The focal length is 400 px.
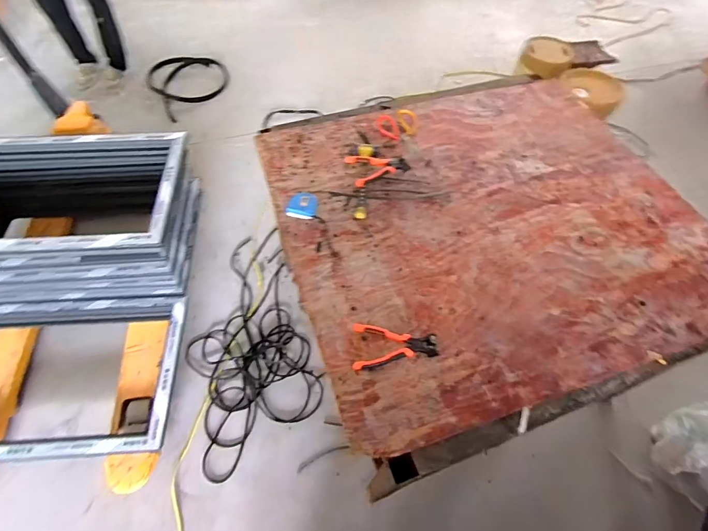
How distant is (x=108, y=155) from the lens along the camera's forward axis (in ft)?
5.869

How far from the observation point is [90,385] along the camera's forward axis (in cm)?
150.8

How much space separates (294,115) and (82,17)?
124.9 centimetres

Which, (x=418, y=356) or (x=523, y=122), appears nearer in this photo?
(x=418, y=356)

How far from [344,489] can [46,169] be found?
174.2cm

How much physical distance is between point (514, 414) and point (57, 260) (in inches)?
57.17

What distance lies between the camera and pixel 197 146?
2303 mm

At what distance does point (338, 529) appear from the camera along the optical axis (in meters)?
1.244

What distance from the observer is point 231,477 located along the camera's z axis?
1.297 meters

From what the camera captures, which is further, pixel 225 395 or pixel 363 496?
pixel 225 395

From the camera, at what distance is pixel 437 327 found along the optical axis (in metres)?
0.838

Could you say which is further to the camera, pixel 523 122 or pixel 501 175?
pixel 523 122

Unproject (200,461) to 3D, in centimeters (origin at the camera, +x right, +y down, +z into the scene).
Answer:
(-50.7, 64.7, 131.1)

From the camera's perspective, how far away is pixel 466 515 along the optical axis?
1.252m

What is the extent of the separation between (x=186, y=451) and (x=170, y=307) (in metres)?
0.511

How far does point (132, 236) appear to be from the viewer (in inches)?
51.44

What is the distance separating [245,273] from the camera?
1.758 m

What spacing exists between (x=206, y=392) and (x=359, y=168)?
3.214ft

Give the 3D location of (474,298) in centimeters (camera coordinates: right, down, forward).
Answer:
(26.5, 7.2, 87.4)

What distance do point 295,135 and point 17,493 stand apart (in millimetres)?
1345

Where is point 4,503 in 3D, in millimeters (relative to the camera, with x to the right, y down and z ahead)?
(-1027, 701, 1166)

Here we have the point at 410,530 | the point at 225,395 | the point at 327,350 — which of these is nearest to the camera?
the point at 327,350

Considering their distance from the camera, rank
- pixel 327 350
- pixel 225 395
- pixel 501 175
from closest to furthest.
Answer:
pixel 327 350, pixel 501 175, pixel 225 395
